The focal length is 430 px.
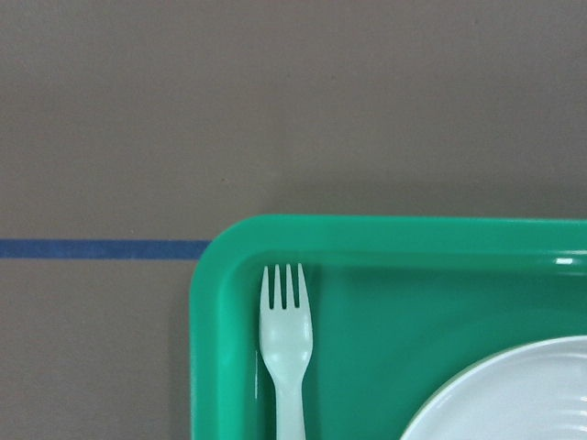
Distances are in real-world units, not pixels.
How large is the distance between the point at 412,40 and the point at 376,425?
0.654 feet

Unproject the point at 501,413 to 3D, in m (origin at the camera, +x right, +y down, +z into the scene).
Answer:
(0.104, 0.096, 0.212)

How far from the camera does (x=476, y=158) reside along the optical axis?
0.722 ft

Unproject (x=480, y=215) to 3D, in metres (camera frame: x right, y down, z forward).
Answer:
(0.096, -0.003, 0.219)

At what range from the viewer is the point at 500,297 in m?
0.22

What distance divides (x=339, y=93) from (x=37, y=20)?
168mm

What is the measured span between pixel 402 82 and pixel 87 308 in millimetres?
208

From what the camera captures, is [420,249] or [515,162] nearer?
[420,249]

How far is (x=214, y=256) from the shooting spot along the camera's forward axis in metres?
0.20

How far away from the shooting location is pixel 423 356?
218 millimetres

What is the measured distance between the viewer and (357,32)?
22.0 cm

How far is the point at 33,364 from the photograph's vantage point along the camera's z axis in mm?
236

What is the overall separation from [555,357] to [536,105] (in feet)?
0.41

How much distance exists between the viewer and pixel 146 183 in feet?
0.75

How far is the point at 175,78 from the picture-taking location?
226 mm

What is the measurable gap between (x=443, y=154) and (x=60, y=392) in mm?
246

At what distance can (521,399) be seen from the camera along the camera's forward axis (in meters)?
0.21

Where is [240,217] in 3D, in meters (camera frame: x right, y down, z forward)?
(-0.028, -0.002, 0.227)

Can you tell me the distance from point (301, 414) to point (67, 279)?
0.475 feet

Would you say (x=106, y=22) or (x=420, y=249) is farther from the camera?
(x=106, y=22)

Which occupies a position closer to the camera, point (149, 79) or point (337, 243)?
point (337, 243)
